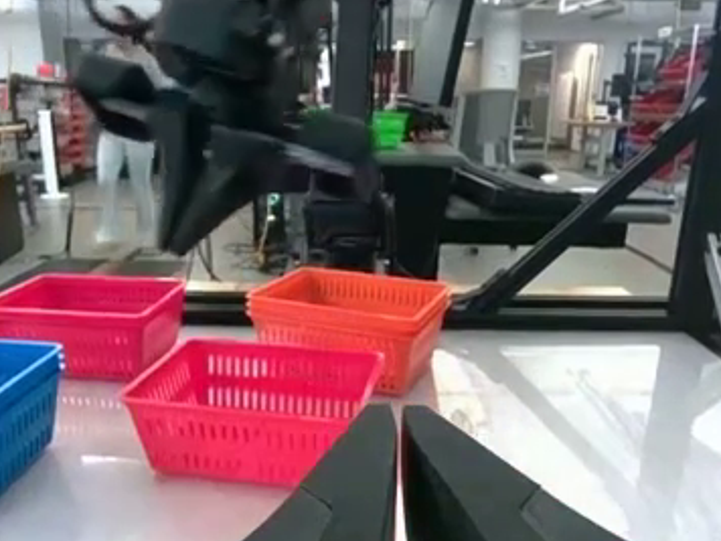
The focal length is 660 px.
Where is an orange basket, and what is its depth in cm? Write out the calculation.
Position in the image: (339, 311)
Opposite edges: (251, 319), (436, 341)
Size in the image = √((436 - 251)² + (341 - 319)²) = 186 px
Physical size ≈ 15.8 cm
Depth = focal length × physical size / size in the image = 660 × 15.8 / 186 = 56.1 cm
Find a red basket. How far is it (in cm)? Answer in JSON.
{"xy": [258, 392], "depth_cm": 51.5}
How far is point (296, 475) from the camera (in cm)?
40.5
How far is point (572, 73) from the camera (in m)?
3.61
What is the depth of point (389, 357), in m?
0.53
